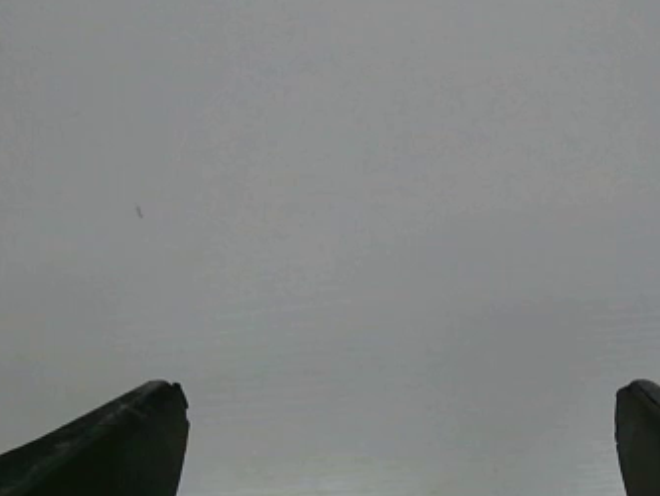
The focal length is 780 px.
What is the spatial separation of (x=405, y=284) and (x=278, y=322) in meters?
0.063

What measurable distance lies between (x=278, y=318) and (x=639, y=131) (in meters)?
0.209

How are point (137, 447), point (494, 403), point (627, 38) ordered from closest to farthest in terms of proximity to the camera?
1. point (137, 447)
2. point (494, 403)
3. point (627, 38)

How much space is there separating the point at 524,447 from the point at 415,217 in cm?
12.5

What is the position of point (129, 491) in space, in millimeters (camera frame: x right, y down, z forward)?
(-31, 39, 125)

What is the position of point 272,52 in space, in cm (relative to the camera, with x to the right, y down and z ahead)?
(-3.0, -10.6, 43.9)

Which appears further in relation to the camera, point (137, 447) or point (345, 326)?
point (345, 326)

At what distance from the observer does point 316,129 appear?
0.415 m

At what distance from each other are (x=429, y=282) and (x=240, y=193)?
0.350 ft

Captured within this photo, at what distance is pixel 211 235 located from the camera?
1.298 ft

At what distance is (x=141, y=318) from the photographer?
0.381m

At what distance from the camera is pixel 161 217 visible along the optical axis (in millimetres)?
403

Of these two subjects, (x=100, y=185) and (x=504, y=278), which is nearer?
(x=504, y=278)

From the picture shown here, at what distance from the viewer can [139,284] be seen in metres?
0.389

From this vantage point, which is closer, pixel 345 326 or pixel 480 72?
pixel 345 326

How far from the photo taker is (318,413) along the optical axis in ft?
1.152

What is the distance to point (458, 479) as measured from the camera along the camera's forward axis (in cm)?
33.1

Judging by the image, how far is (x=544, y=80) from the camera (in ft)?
1.356

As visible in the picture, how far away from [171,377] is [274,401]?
1.96 inches

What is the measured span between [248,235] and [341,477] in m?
0.128

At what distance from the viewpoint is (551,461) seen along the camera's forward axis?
329 mm

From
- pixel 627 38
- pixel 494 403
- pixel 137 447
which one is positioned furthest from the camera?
pixel 627 38

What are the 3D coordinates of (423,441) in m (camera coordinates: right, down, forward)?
(0.042, 0.086, 0.340)
